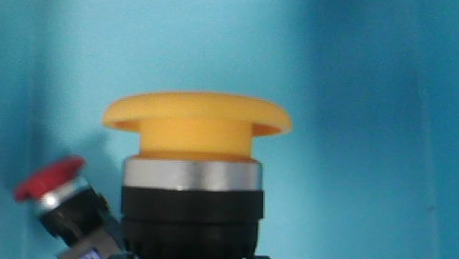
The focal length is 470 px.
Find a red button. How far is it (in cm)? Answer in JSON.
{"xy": [63, 170], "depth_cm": 22.2}
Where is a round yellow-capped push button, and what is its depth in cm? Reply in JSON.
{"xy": [192, 126], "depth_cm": 9.5}
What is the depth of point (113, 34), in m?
0.275
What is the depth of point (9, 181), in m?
0.244
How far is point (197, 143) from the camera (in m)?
0.095
